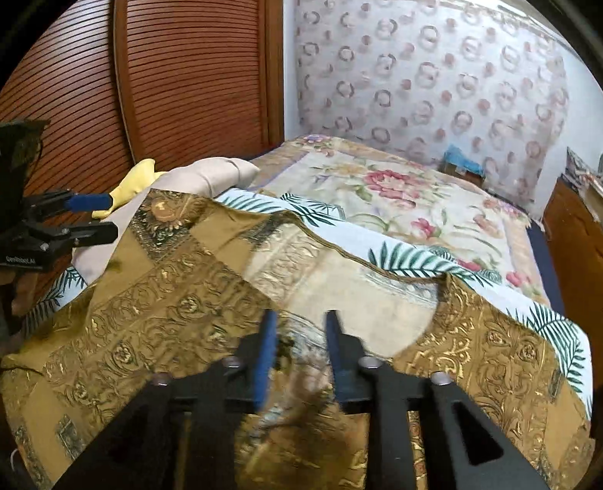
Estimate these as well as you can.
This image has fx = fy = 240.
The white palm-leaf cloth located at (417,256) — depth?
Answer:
22.5 centimetres.
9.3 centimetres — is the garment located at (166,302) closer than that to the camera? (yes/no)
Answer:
No.
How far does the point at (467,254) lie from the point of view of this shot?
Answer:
61.9 centimetres.
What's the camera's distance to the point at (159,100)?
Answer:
62.1 centimetres.
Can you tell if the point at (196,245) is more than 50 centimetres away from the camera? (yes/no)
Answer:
No.
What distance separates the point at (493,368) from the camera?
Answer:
12.5 centimetres.
